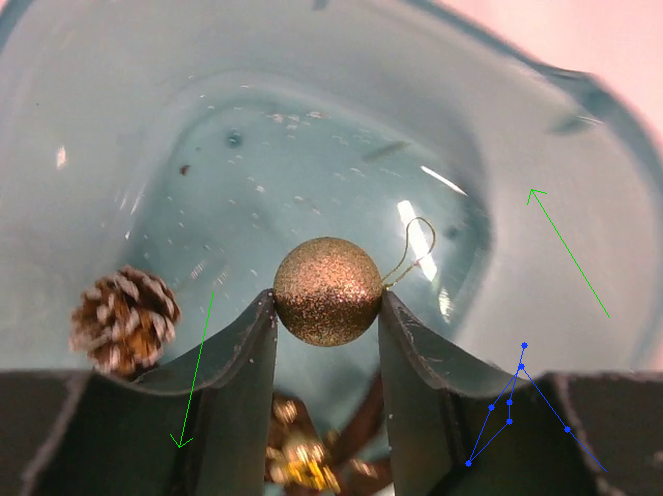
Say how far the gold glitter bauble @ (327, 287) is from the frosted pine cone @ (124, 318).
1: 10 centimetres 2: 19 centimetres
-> 1
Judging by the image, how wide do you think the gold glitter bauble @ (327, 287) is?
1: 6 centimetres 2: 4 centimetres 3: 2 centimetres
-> 2
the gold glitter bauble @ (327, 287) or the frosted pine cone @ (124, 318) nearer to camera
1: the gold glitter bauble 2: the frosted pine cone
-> 1
